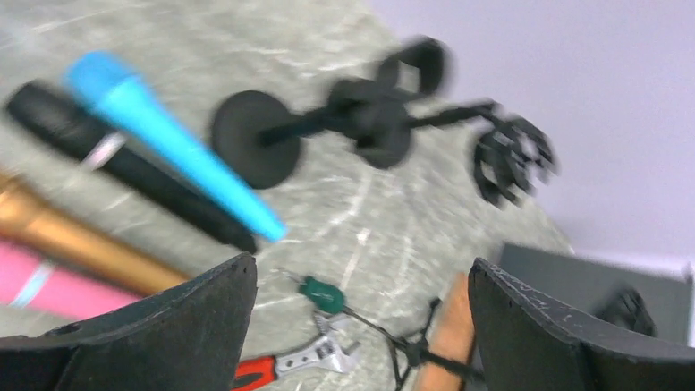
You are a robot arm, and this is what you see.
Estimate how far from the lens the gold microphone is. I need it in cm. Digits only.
28.9
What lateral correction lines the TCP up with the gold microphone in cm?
25.5 to the left
